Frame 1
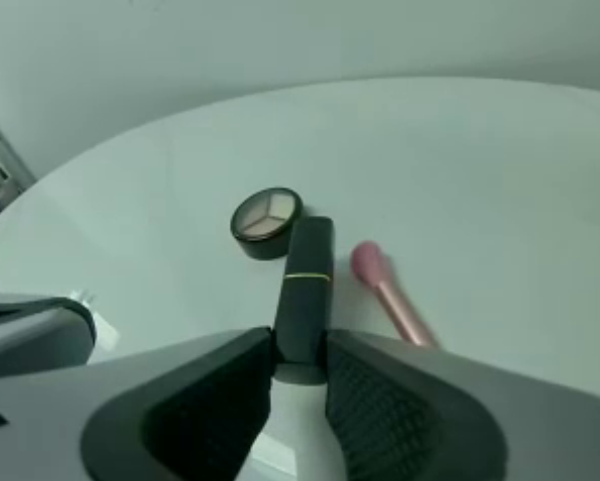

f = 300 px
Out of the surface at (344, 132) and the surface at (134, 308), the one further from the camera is the surface at (344, 132).
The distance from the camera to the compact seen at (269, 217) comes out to 189mm.
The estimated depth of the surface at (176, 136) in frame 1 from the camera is 393mm.
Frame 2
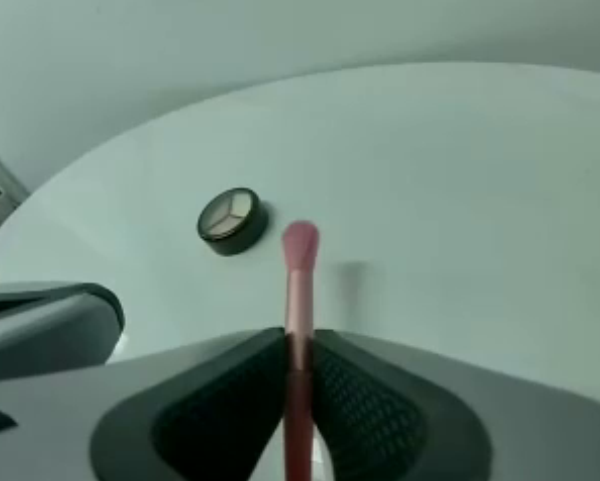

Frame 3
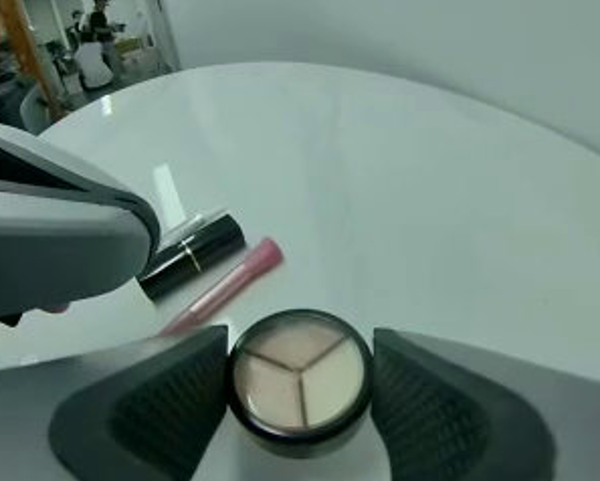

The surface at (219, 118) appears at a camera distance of 368mm.
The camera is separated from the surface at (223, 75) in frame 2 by 406mm.
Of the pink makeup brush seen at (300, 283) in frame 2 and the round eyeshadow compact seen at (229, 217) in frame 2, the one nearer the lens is the pink makeup brush.
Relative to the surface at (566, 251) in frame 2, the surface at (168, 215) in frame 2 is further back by 144mm.
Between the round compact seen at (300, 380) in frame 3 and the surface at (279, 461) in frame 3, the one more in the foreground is the round compact seen at (300, 380) in frame 3.
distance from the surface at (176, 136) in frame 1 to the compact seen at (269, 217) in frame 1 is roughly 287mm
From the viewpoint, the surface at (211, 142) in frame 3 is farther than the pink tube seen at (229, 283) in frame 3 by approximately 132mm.
